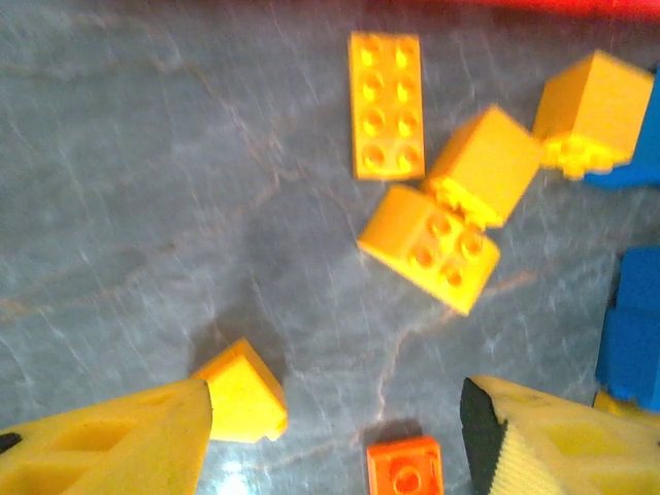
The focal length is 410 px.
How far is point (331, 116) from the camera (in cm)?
18.7
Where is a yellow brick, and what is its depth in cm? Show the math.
Pixel: (384, 62)
Edge pixels: (383, 34), (388, 178)
Size in the image = √((388 - 383)² + (178 - 34)²) = 144 px
Real size ≈ 6.5 cm
Depth = focal length × real size / size in the image = 410 × 6.5 / 144 = 18.5 cm
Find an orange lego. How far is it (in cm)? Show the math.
Pixel: (404, 468)
Edge pixels: (368, 466), (440, 466)
Size in the image = 440 - 368 = 72 px
Real size ≈ 3.3 cm
Depth = focal length × real size / size in the image = 410 × 3.3 / 72 = 18.8 cm
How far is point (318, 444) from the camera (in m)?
0.186
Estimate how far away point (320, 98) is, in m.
0.186
